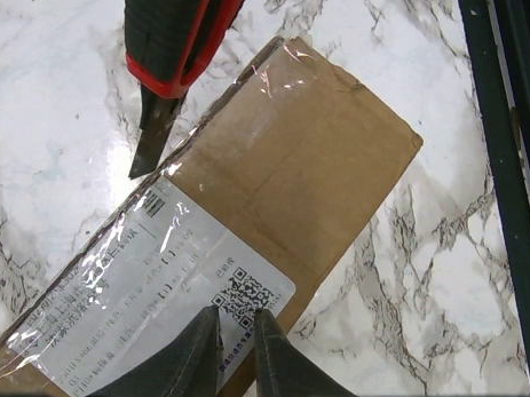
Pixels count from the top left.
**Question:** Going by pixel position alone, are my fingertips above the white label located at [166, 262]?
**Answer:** no

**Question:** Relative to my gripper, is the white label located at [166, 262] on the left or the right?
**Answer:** left

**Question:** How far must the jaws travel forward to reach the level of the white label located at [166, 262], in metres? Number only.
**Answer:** 0.017

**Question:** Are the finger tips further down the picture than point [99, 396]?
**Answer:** no

